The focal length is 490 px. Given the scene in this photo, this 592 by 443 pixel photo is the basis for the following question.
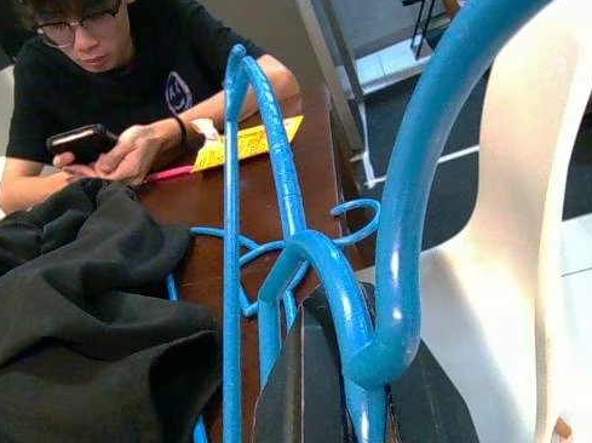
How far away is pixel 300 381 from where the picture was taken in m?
0.072

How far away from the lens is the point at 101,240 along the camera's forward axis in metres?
0.394

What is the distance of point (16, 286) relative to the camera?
308 millimetres

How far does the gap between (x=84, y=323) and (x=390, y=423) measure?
9.77 inches

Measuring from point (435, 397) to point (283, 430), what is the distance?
0.023 m

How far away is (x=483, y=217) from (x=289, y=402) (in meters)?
0.704

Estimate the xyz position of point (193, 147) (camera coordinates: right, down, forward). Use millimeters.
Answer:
(-163, -118, 788)

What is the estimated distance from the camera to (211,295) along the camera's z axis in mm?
368

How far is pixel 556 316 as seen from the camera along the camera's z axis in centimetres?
38.0

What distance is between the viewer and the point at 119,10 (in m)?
0.838

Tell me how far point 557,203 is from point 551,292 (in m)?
0.069

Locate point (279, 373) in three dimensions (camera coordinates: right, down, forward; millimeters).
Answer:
(-3, 24, 76)

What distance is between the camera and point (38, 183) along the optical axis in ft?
2.818

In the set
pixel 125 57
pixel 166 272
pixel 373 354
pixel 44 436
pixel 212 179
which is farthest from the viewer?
pixel 125 57

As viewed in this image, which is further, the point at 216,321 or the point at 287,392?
the point at 216,321

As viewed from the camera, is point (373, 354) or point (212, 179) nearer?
point (373, 354)

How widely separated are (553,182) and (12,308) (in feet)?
1.235

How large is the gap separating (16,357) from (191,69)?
739 millimetres

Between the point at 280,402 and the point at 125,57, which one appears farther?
the point at 125,57

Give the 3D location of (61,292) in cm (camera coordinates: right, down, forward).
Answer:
(-14.1, 4.3, 29.8)

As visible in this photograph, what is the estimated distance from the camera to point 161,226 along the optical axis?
1.520 ft

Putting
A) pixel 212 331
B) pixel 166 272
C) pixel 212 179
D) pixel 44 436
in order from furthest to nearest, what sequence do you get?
pixel 212 179
pixel 166 272
pixel 212 331
pixel 44 436

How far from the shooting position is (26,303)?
0.294 metres
